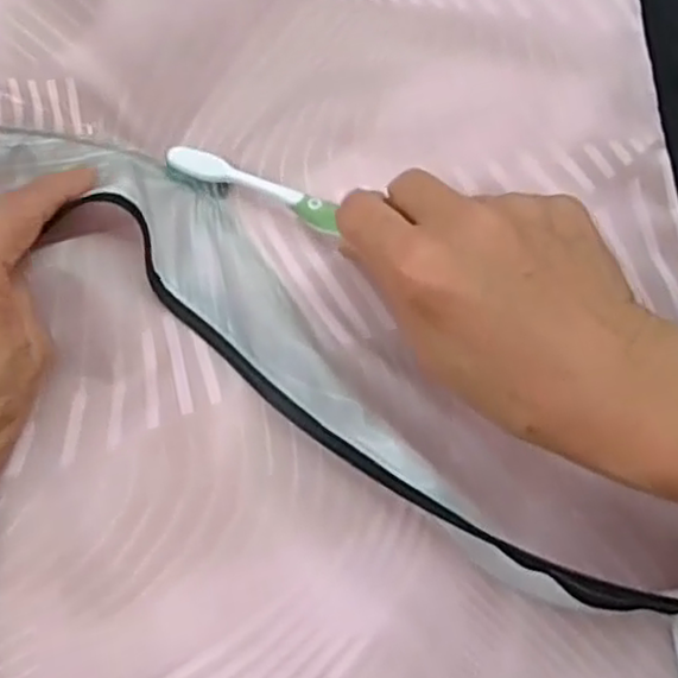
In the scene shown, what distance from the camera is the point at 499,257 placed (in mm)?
277

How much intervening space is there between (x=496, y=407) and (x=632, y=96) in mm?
170

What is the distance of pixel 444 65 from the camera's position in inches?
14.30

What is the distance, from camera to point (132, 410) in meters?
0.36

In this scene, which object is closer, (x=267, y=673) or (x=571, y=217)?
(x=571, y=217)

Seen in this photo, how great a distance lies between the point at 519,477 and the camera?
35.3 centimetres

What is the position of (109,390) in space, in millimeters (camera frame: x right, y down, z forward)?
(-97, 20, 361)

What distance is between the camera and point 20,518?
1.096ft

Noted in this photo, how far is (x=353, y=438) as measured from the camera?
1.077 feet

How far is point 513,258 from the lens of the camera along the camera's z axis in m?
0.28

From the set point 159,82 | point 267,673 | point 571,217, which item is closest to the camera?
point 571,217

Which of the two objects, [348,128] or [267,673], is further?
[348,128]

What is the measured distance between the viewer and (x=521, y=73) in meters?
0.36

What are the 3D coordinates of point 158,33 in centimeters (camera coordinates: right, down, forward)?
(-8.2, -13.9, 35.9)

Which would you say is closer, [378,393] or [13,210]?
[13,210]

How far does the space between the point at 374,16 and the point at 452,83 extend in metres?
0.05

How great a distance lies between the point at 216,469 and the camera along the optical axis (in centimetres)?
35.1

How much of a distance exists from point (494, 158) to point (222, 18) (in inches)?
5.59

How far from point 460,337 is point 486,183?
0.11 meters

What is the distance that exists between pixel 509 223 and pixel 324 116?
0.13 metres

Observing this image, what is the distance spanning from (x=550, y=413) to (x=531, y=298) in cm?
3.8

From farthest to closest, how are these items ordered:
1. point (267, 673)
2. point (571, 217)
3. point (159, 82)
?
point (159, 82) → point (267, 673) → point (571, 217)

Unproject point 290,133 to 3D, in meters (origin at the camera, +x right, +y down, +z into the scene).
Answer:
(-0.023, -0.095, 0.373)
